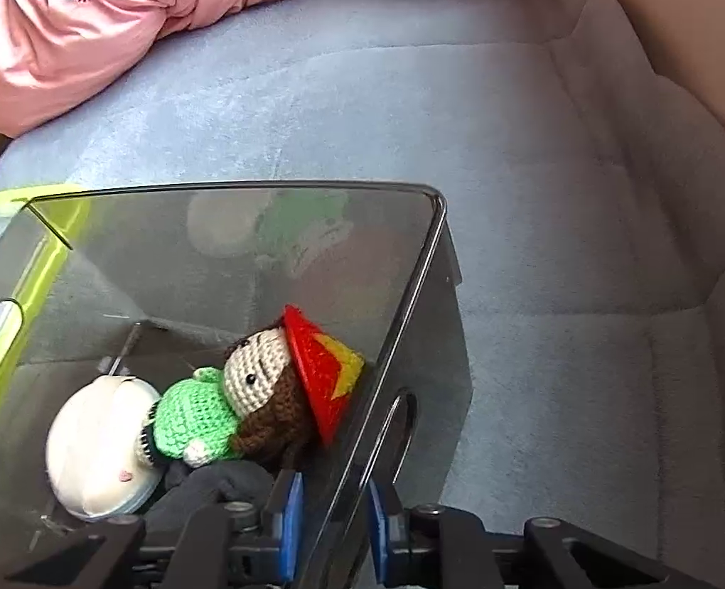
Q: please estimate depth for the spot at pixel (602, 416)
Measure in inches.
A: 10.8 inches from the camera.
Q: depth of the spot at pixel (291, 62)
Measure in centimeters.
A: 56.0 centimeters, roughly.
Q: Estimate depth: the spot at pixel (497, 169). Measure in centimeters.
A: Its depth is about 39.6 centimeters.
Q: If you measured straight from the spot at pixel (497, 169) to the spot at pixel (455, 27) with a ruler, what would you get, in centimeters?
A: I get 25.1 centimeters.
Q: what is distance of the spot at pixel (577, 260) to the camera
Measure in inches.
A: I'd say 13.2 inches.
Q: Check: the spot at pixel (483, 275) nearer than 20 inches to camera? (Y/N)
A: Y
